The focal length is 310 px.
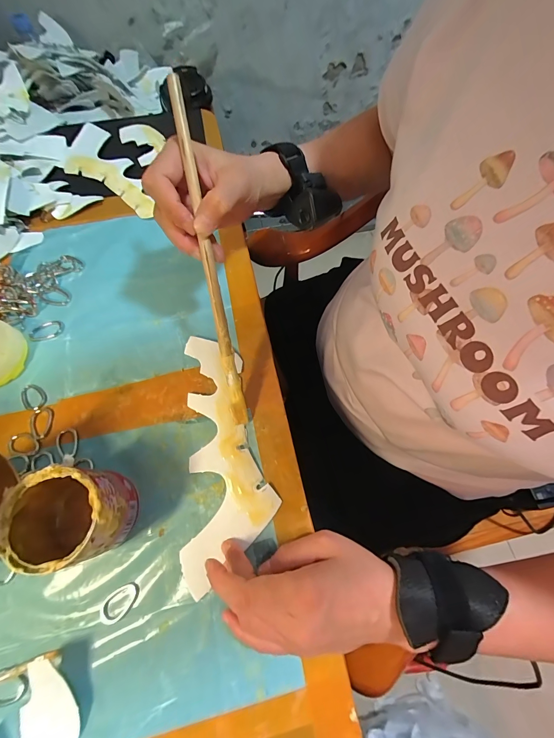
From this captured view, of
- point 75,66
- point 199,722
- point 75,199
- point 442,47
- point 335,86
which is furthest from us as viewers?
point 335,86

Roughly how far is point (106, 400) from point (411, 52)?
37.3 centimetres

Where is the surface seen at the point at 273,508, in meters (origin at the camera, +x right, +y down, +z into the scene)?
(-0.003, 0.121, 0.271)

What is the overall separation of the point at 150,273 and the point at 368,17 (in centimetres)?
82.7

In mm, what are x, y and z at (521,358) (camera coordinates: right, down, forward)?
(138, -5, 175)

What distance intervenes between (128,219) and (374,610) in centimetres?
48.2

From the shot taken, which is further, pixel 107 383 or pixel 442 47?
pixel 107 383

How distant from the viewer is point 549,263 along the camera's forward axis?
0.165 meters

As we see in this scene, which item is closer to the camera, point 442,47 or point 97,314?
point 442,47

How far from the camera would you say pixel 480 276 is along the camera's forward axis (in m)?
0.192

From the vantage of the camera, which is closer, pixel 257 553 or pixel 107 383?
pixel 257 553

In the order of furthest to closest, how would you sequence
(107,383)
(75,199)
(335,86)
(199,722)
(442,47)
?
(335,86) → (75,199) → (107,383) → (199,722) → (442,47)

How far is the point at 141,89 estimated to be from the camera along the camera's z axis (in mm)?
714

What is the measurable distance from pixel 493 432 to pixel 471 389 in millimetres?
30

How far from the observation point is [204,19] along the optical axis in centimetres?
72.1

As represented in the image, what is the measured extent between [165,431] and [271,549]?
0.142 m

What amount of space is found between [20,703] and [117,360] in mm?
264

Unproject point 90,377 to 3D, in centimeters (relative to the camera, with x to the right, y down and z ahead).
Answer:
(-18.8, 0.9, 31.8)

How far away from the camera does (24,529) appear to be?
8.84 inches

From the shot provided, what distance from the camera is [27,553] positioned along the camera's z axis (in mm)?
221

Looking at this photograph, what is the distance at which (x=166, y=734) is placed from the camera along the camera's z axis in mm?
221

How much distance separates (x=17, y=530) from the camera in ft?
0.720

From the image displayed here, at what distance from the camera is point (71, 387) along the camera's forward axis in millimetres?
315
